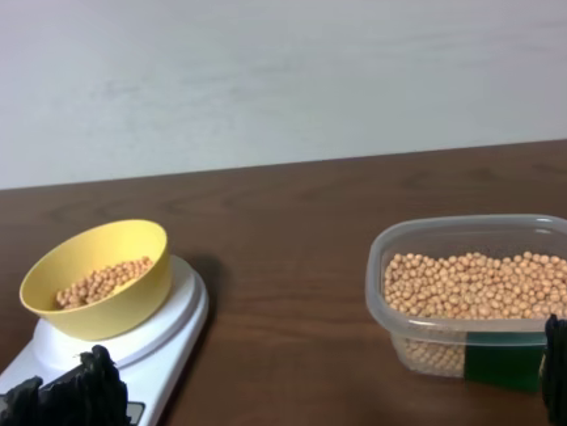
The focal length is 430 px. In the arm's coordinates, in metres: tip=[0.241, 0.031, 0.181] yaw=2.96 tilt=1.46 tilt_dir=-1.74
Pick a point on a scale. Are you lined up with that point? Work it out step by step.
Scale: at (152, 349)
Going straight down, the gripper lands: below the picture
Error right in the picture ≈ -0.153 m
Error up in the picture ≈ 0.174 m
Picture right, in the arm's axes = (cos(yaw), sin(yaw)) = (cos(2.96), sin(2.96)) = (-0.984, 0.181)
Picture up, in the arm's axes = (-sin(yaw), cos(yaw)) = (-0.181, -0.984)
Move = error right × picture right + error up × picture up = -0.153 × (-0.984, 0.181) + 0.174 × (-0.181, -0.984) = (0.119, -0.199) m
Target = tip + move = (0.241, 0.031) + (0.119, -0.199) = (0.360, -0.168) m
Length of the move = √(0.119² + (-0.199)²) = 0.232 m
Lined up (within 0.02 m)? 0.232 ≥ 0.02, so no
